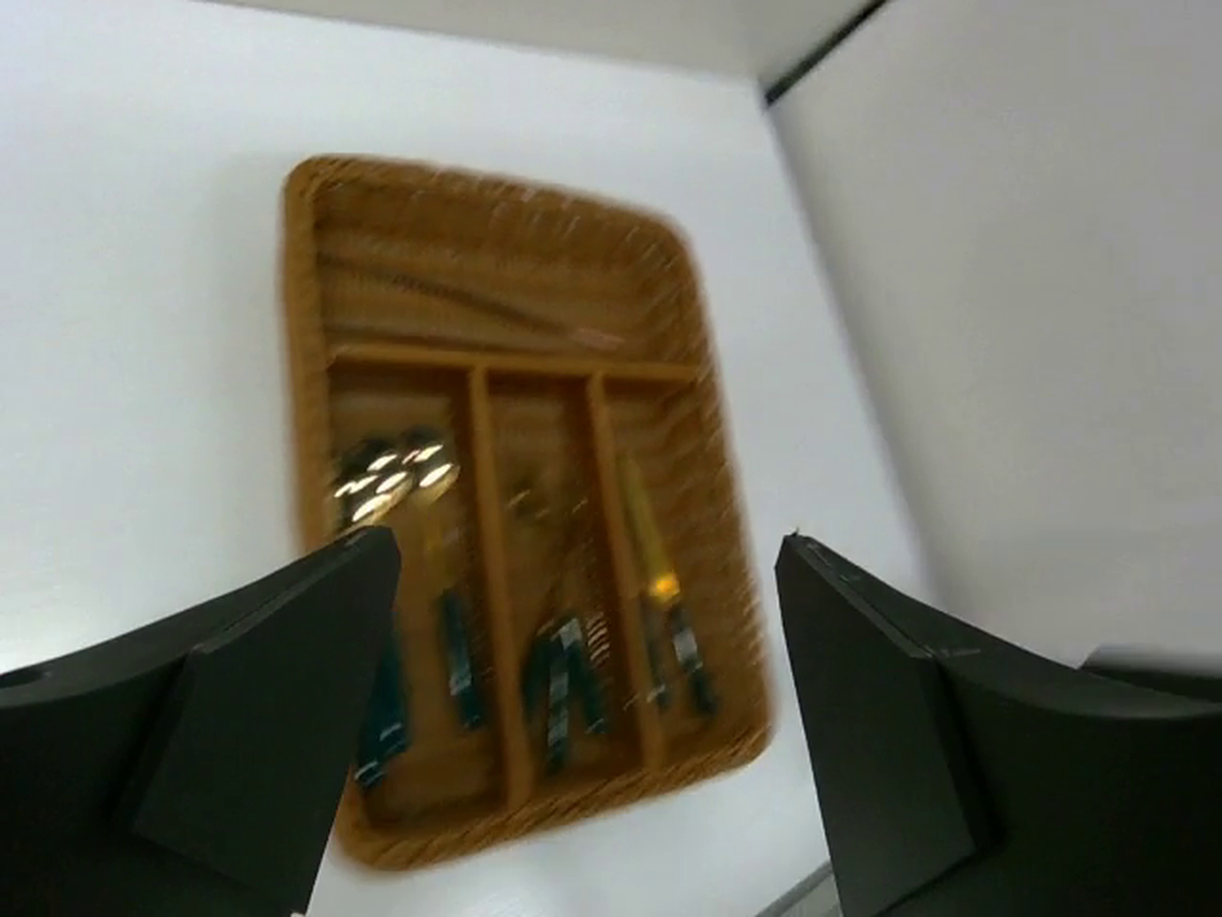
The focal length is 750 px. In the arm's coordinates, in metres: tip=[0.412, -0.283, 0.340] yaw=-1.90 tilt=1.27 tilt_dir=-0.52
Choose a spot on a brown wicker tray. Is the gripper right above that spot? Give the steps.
Brown wicker tray: at (392, 352)
Going straight down, the gripper lands at: (298, 656)
Gap right in the image ≈ 0.019 m
Gap up in the image ≈ 0.165 m
Image right, in the arm's axes = (cos(yaw), sin(yaw)) = (cos(-1.90), sin(-1.90)) = (-0.323, -0.946)
Image up, in the arm's axes = (-sin(yaw), cos(yaw)) = (0.946, -0.323)
Move = gap right × image right + gap up × image up = 0.019 × (-0.323, -0.946) + 0.165 × (0.946, -0.323) = (0.150, -0.071) m
Goal = tip + move = (0.412, -0.283) + (0.150, -0.071) = (0.562, -0.354) m
Distance to move = √(0.150² + (-0.071)²) = 0.166 m
Lined up (within 0.02 m)? 0.166 ≥ 0.02, so no
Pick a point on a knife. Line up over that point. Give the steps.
Knife: at (663, 593)
Going straight down, the gripper lands at: (298, 656)
Gap right in the image ≈ 0.239 m
Gap up in the image ≈ 0.056 m
Image right, in the arm's axes = (cos(yaw), sin(yaw)) = (cos(-1.90), sin(-1.90)) = (-0.323, -0.946)
Image up, in the arm's axes = (-sin(yaw), cos(yaw)) = (0.946, -0.323)
Move = gap right × image right + gap up × image up = 0.239 × (-0.323, -0.946) + 0.056 × (0.946, -0.323) = (-0.024, -0.244) m
Goal = tip + move = (0.412, -0.283) + (-0.024, -0.244) = (0.388, -0.527) m
Distance to move = √((-0.024)² + (-0.244)²) = 0.245 m
Already lined up (within 0.02 m)? 0.245 ≥ 0.02, so no
